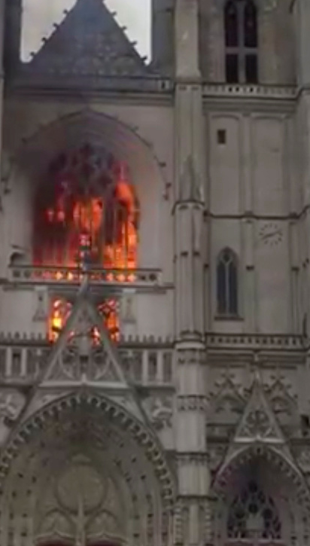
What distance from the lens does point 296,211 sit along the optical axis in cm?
4807

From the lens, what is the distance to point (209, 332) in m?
46.2

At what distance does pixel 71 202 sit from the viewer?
5040cm

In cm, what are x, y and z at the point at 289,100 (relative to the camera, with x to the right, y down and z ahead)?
(498, -640, 4948)

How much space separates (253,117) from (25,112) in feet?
27.8

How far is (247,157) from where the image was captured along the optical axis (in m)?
48.8

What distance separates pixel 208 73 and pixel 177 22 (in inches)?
100.0

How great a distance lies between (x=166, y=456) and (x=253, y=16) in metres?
18.3

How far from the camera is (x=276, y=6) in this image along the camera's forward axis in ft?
169

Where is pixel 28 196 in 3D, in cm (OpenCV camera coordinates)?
(-473, -284, 4960)

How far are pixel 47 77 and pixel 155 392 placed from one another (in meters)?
13.1

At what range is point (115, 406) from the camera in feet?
145

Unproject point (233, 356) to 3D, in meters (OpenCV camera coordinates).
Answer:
(2.70, 2.87, 46.11)

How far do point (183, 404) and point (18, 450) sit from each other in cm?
562

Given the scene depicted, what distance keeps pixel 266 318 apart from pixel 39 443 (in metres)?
9.15

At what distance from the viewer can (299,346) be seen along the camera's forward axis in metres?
46.2

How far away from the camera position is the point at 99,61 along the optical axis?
5106cm

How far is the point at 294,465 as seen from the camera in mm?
44174
